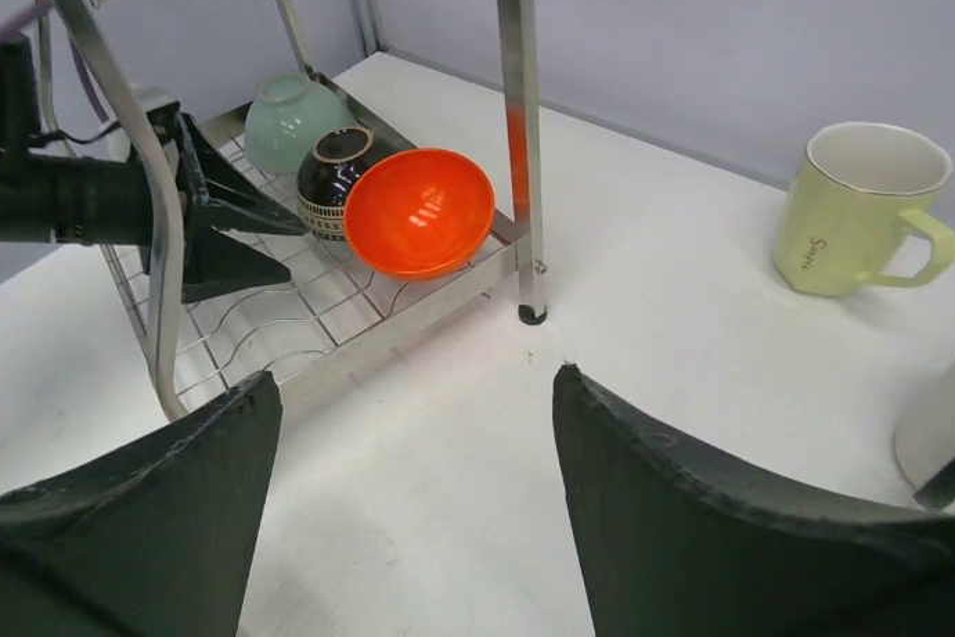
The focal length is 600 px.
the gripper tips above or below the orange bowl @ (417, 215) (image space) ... Below
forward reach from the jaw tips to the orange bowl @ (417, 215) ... 26.3 centimeters
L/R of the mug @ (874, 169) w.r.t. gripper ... Right
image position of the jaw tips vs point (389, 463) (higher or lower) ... Higher
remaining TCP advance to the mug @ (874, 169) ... 26.2 centimeters
